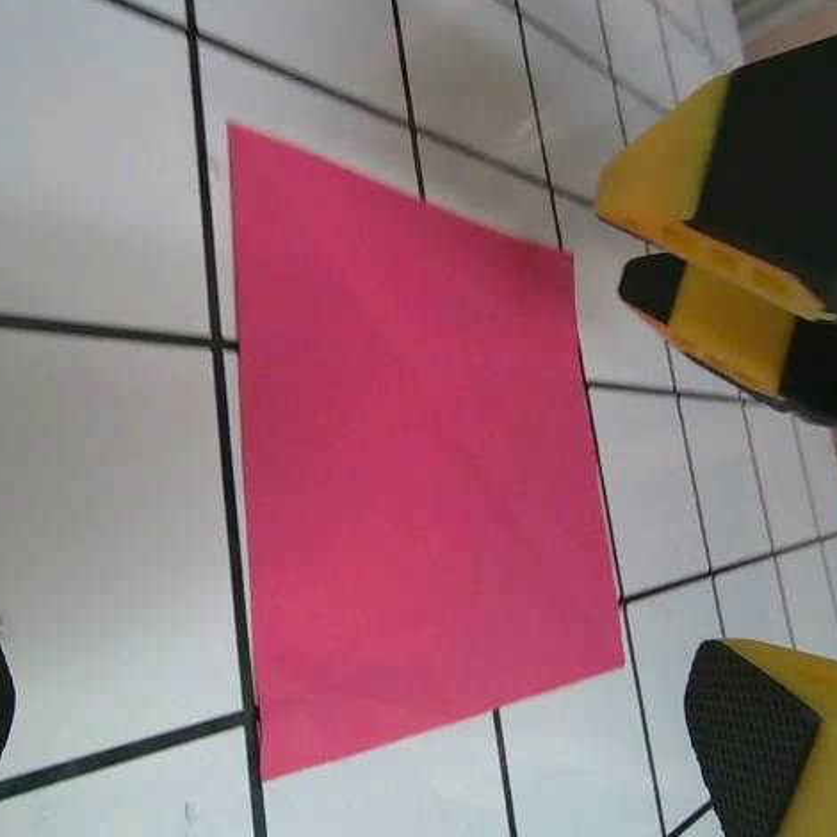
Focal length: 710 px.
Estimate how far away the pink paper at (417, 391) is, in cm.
25.1
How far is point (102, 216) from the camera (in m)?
0.183
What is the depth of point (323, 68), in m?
0.253
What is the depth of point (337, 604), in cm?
20.8
